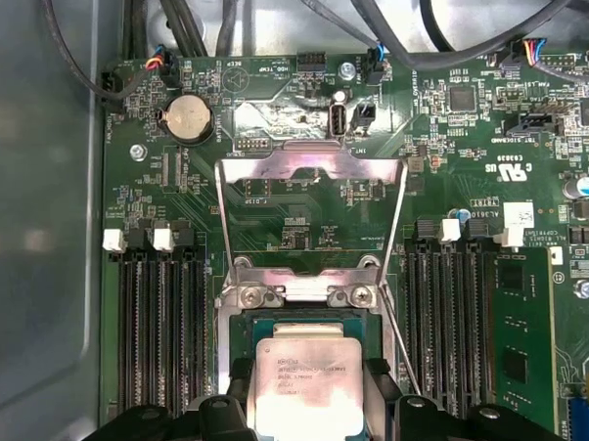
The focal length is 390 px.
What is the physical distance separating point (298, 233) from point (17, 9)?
127mm

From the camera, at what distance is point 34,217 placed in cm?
13.0

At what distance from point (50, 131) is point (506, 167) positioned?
7.34 inches

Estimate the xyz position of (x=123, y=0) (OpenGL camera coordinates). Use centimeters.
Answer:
(-8.5, 11.0, -19.1)

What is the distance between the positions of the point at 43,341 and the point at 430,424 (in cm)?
12.9

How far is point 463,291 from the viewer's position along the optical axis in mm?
165

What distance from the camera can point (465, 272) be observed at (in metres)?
0.17

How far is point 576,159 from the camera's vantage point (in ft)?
0.57

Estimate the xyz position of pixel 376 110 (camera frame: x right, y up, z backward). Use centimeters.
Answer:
(3.7, 5.0, -17.5)

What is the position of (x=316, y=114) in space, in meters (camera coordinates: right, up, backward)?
(0.010, 0.047, -0.175)

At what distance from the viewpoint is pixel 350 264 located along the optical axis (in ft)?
0.56

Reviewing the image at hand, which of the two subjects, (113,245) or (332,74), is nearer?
(113,245)

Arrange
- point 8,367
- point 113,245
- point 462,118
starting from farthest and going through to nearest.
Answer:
point 462,118, point 113,245, point 8,367

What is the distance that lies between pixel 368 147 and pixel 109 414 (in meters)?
0.16

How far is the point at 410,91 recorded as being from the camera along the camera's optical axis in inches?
6.92

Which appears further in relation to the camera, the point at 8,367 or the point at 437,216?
the point at 437,216

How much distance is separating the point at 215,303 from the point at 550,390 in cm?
12.8

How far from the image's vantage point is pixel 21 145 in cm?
12.4

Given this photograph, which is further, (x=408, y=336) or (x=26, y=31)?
(x=408, y=336)

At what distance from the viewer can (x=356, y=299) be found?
16.7 centimetres

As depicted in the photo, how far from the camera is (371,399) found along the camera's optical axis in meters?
0.14

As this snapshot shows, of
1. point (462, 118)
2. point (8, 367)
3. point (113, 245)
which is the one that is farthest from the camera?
point (462, 118)

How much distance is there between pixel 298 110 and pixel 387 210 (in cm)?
6.0
